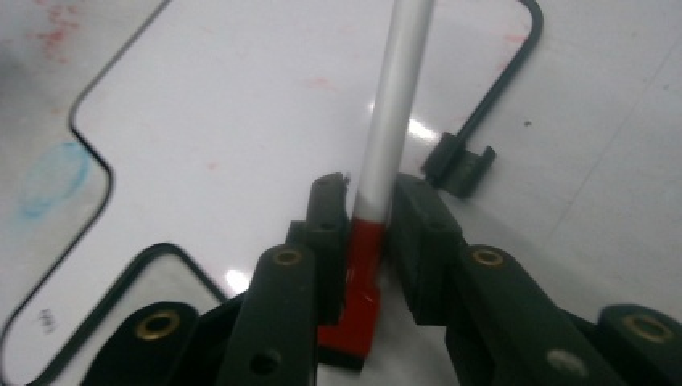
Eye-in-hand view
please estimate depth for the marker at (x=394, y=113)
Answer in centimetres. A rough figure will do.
Roughly 9 centimetres
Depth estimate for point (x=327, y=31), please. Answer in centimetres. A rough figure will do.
Roughly 16 centimetres
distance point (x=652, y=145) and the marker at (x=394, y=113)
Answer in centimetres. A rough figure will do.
Roughly 8 centimetres
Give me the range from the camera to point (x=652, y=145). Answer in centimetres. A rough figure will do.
Roughly 10 centimetres
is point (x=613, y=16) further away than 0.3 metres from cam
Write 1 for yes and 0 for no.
0
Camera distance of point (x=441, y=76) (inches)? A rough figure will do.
Roughly 5 inches
